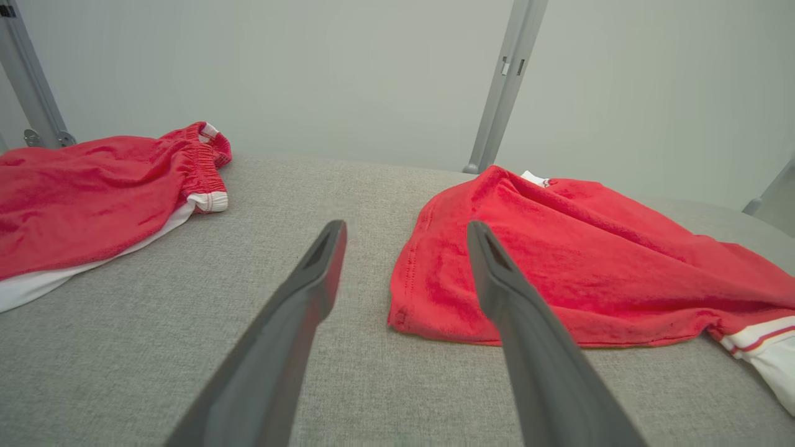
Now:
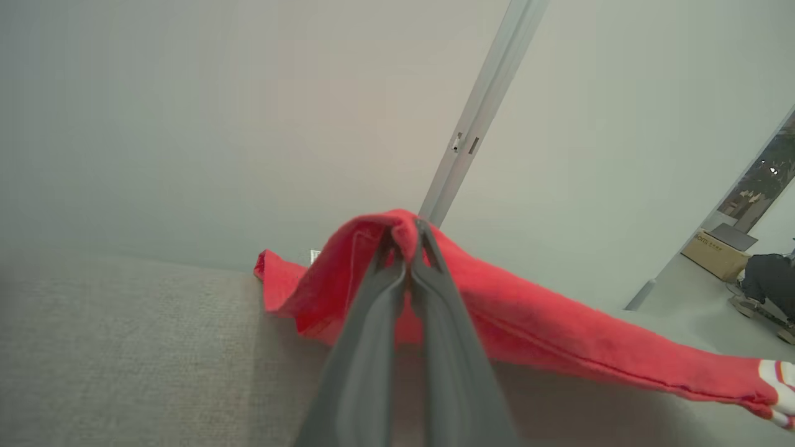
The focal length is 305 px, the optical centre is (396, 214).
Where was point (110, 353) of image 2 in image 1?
[291, 165]
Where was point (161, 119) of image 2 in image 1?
[292, 72]
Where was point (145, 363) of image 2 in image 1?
[306, 168]
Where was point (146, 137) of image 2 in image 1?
[285, 86]
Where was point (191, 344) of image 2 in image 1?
[325, 165]
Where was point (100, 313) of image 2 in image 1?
[283, 155]
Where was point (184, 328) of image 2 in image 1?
[321, 161]
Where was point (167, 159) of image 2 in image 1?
[297, 100]
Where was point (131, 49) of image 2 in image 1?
[272, 27]
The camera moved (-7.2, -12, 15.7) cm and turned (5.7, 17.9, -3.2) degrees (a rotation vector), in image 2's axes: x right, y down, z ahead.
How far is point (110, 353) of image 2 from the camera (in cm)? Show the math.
Same point in image 1: (291, 165)
Lens distortion: too large to triangulate
Estimated depth ≈ 17.2 cm
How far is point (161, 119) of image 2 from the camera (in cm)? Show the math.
Same point in image 1: (292, 72)
Lens distortion: small
Corrected for the turn = (292, 72) rotated by (-5.7, -17.9, 3.2) degrees = (186, 78)
Disparity in y = 78 − 119 = -41 px
Pixels from centre = 78 − 214 = -136 px
Depth = (focal length × move down − pixels from centre × move ahead) / disparity = (305 × (-12) − (-136) × 15.7) / (-41) = (-3660 − (-2135.2)) / (-41) = -1524.8 / (-41) = 37.2 cm
